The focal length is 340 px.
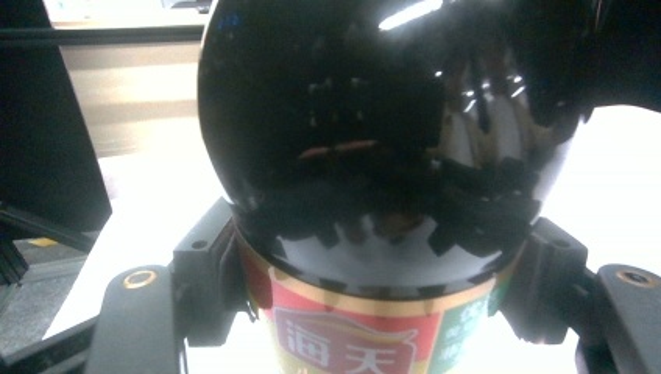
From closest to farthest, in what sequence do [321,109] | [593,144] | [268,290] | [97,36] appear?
[321,109], [268,290], [593,144], [97,36]

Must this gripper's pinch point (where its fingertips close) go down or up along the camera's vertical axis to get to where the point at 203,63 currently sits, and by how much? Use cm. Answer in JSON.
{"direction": "up", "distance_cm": 2.9}

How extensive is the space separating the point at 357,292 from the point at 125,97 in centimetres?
145.3

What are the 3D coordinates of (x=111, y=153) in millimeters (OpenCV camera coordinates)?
(-873, -135, 1337)

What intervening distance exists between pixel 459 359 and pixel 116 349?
6.6cm

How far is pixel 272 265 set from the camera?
66mm

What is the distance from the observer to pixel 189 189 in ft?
1.067

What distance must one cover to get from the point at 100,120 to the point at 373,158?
4.962ft

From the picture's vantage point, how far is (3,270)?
0.985 m

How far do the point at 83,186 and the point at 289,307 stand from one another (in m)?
1.242

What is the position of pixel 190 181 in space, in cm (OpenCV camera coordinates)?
(-13.9, -0.6, 33.6)

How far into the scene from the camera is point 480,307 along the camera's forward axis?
0.069m

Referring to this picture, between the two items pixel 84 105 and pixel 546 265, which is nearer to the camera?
pixel 546 265

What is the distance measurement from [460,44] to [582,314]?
2.33 inches

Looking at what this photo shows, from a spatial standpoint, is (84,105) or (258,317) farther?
(84,105)

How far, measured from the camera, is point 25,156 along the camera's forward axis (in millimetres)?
926

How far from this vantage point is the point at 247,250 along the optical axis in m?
0.071

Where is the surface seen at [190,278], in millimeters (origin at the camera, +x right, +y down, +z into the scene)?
(-30, 19, 72)

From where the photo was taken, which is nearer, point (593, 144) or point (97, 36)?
point (593, 144)

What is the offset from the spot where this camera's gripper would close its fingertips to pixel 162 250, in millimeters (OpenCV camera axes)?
(-136, 40, 139)

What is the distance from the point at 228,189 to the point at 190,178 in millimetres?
304

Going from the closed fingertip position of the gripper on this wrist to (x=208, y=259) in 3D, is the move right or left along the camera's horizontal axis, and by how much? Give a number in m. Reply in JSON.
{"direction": "left", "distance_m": 0.036}

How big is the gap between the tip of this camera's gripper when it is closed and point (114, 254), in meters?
0.222

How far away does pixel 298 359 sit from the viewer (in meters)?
0.074

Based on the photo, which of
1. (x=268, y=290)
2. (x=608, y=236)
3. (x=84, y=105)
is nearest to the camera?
(x=268, y=290)

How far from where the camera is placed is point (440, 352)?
0.230 ft

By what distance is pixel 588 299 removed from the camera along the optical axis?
65 mm
